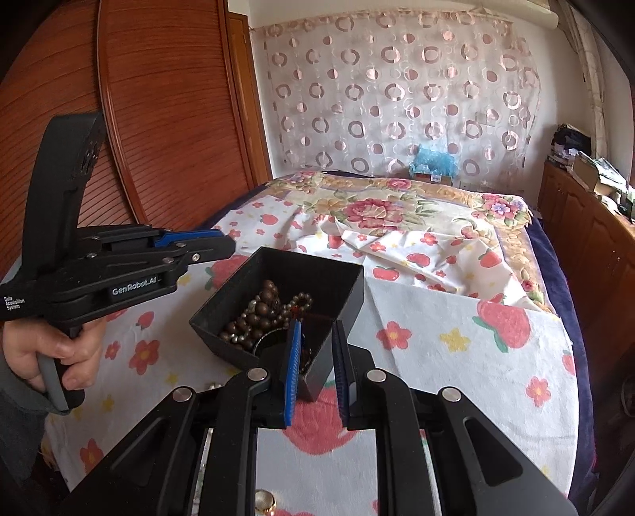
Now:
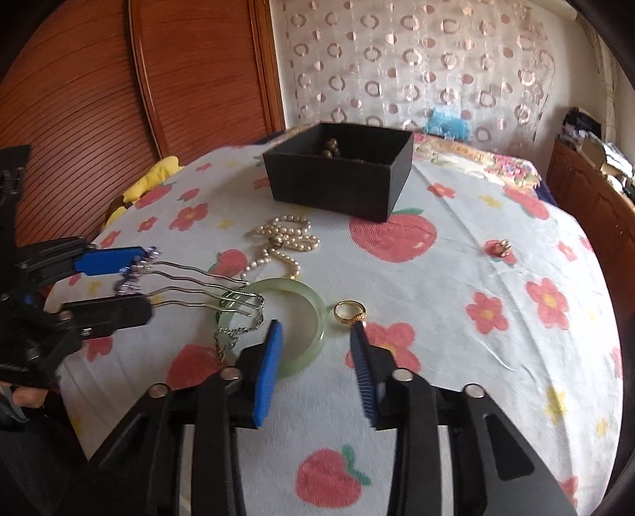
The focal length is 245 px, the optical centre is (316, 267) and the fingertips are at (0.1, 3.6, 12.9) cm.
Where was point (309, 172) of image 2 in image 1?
[227, 356]
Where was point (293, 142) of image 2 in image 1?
[228, 290]
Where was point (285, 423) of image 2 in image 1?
out of view
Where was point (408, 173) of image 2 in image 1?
[359, 308]
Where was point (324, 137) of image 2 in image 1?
[262, 277]
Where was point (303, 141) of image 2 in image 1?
[237, 289]
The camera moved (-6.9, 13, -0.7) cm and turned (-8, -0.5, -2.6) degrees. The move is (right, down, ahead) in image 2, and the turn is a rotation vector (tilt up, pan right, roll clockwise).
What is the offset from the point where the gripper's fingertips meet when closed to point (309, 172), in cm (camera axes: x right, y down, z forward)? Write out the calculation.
Same point in image 1: (227, 356)
Lens distortion: too large to triangulate
Estimated depth ≈ 21.0 cm
Right of the camera ≈ -0.7 cm
Down from the camera ≈ -8.6 cm
Offset = (right, down, depth) - fingertips = (-0.7, -8.6, 21.0) - (0.1, 3.6, 12.9) = (-0.8, -12.2, 8.1) cm
Would closing now pinch that exact spot? no
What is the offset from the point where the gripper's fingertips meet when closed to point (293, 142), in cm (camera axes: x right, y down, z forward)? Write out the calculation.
Same point in image 1: (228, 290)
Lens distortion: too large to triangulate
Estimated depth ≈ 25.2 cm
Right of the camera ≈ -2.7 cm
Down from the camera ≈ -14.2 cm
Offset = (right, down, depth) - fingertips = (-2.7, -14.2, 25.2) - (0.1, 3.6, 12.9) = (-2.8, -17.8, 12.3) cm
Would closing now pinch that exact spot? no
